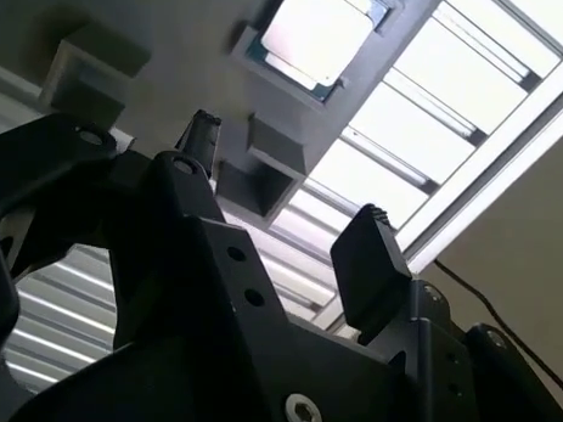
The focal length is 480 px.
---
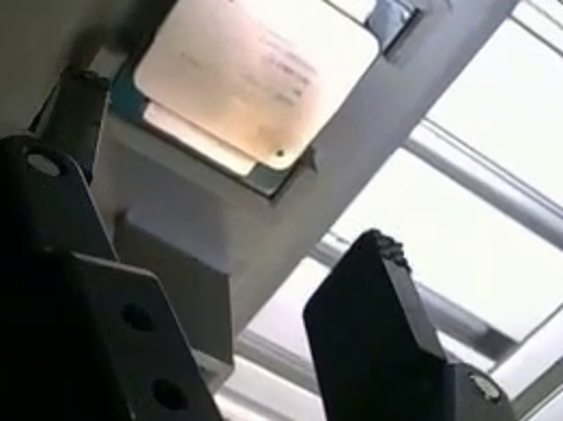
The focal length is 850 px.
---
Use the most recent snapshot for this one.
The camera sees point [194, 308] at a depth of 20.2 centimetres.
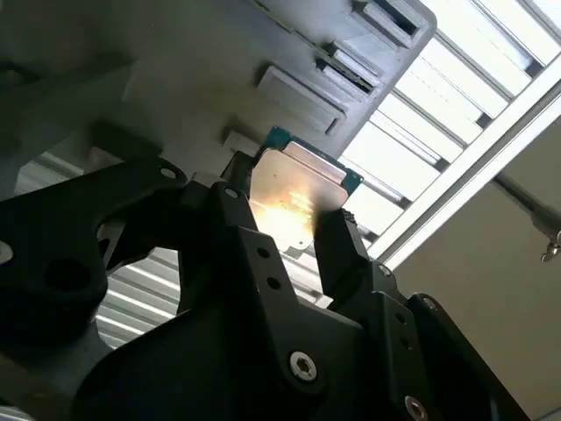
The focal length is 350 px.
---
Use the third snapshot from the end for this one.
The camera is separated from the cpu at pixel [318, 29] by 22.1 centimetres.
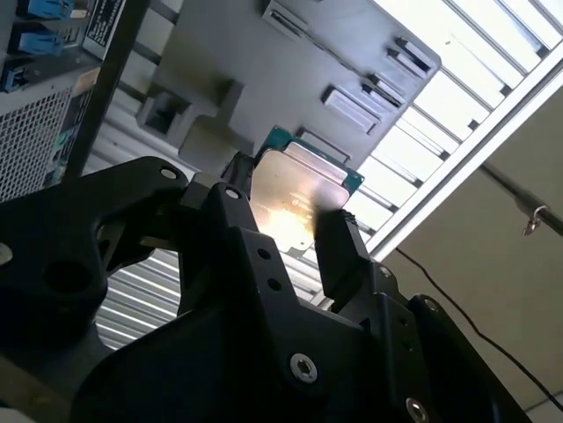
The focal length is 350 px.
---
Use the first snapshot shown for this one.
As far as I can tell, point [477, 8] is 24.0 centimetres from the camera.
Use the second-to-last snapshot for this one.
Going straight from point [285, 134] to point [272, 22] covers 10.4 centimetres.
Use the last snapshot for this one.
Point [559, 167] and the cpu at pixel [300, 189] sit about 143.4 centimetres from each other.
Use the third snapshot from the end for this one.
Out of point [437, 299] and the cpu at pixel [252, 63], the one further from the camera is point [437, 299].
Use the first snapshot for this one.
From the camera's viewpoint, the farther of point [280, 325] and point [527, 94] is point [527, 94].
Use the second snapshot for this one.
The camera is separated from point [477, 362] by 26.0 centimetres.
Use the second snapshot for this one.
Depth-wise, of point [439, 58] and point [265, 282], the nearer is point [439, 58].
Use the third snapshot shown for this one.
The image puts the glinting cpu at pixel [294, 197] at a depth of 14.3 centimetres.
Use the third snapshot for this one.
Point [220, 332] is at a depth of 7.1 centimetres.
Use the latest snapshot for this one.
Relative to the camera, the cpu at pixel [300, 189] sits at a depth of 14.3 centimetres.
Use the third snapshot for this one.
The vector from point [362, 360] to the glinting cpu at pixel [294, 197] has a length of 7.5 centimetres.
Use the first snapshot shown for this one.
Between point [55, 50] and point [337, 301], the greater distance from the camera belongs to point [337, 301].
